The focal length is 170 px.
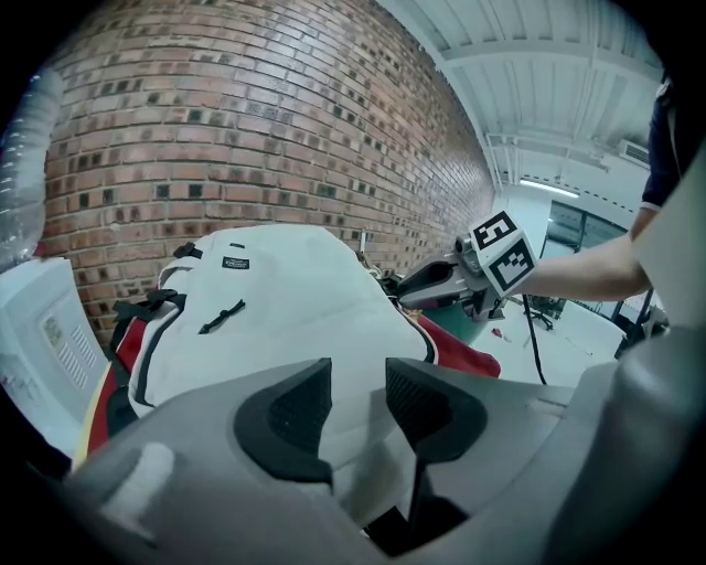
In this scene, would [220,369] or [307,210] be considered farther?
[307,210]

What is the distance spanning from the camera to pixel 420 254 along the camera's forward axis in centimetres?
139.5

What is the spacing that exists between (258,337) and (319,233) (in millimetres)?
246

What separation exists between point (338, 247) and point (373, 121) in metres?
0.81

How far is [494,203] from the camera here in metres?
3.06

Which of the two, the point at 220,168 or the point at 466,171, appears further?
the point at 466,171

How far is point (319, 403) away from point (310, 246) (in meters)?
0.26

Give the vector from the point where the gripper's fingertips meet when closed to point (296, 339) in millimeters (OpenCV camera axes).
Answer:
(-69, 10, 51)

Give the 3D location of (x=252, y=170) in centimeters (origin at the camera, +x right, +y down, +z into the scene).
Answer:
(-34.4, -35.6, 44.7)

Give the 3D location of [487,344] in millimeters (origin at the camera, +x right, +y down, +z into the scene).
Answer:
(1463, 753, 1514)

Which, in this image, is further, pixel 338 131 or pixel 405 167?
pixel 405 167

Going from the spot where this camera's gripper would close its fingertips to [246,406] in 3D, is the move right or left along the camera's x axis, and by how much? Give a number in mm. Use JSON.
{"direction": "left", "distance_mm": 45}

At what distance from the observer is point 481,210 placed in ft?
8.27

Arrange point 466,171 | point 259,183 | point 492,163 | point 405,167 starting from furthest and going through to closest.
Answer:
point 492,163
point 466,171
point 405,167
point 259,183

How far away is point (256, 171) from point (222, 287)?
486 mm

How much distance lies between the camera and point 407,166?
2.993ft

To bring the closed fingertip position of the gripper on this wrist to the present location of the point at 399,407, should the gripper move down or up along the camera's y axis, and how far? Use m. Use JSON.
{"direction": "down", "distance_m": 0.019}

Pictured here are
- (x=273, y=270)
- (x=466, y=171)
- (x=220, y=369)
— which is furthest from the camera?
(x=466, y=171)

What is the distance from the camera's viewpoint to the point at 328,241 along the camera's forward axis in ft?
1.02

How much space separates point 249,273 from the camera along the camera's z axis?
0.731 feet

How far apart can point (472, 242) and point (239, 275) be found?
32.3 centimetres

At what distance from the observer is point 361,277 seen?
0.816 ft

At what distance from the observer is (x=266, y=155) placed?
1.488 feet

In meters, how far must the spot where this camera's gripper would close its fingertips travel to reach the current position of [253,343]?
0.12

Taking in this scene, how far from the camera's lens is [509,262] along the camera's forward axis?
145 mm

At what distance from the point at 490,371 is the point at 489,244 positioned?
231mm

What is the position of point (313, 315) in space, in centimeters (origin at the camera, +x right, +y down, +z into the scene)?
(-4.9, 4.4, 19.0)
